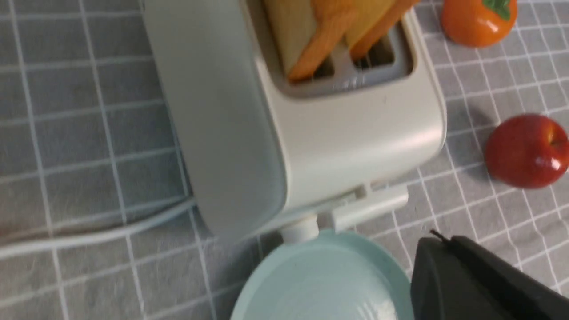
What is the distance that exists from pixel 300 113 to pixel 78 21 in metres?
0.230

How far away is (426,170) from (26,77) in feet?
1.297

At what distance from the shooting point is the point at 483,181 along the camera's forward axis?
0.497 metres

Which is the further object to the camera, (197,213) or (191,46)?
(197,213)

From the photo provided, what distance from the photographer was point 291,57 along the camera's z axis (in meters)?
0.190

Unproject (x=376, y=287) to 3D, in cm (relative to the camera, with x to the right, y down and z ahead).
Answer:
(8.6, 11.9, 38.8)

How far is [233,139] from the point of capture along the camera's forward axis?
0.220 metres

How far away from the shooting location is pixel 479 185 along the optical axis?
1.614 ft

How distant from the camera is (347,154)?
0.702 feet

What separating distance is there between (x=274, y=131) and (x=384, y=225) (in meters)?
0.265

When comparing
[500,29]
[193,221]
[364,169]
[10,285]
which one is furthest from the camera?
[500,29]

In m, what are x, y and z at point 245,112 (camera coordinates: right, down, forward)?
(-0.021, -0.027, 0.201)

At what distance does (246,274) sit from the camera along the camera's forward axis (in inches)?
13.26

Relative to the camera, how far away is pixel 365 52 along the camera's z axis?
23.0 cm

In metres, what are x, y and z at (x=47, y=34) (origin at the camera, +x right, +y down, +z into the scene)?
(-0.185, -0.100, 0.311)

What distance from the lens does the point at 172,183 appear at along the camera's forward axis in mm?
323

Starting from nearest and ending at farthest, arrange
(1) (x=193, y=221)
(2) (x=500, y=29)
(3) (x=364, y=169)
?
(3) (x=364, y=169) → (1) (x=193, y=221) → (2) (x=500, y=29)

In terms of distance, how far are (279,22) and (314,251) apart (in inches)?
9.02

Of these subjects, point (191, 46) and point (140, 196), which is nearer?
point (191, 46)

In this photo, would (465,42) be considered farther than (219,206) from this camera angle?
Yes

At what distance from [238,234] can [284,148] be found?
8.7 centimetres

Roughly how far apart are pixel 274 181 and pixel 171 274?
0.165 metres

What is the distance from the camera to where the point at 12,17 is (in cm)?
30.4
